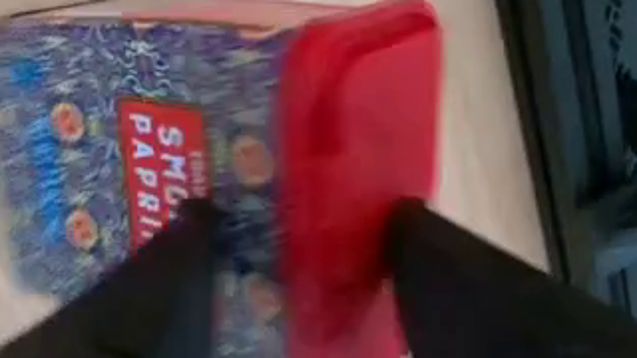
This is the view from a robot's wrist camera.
Q1. depth from camera for the red-lidded paprika tin at (245,162)
Give it in cm. Round it. Answer in a sentence.
A1. Its depth is about 9 centimetres.

Q2. Find the left/right offset of the red-lidded paprika tin at (245,162) relative to the tips of the gripper. Give it in cm. Round it. Tell me briefly.
A2. Best guess: 1 centimetre left.

Q3. In its own camera frame, must the tool tip rise or drop to point straight at the red-lidded paprika tin at (245,162)? Answer in a sentence.
A3. Head up to aim at the red-lidded paprika tin at (245,162).

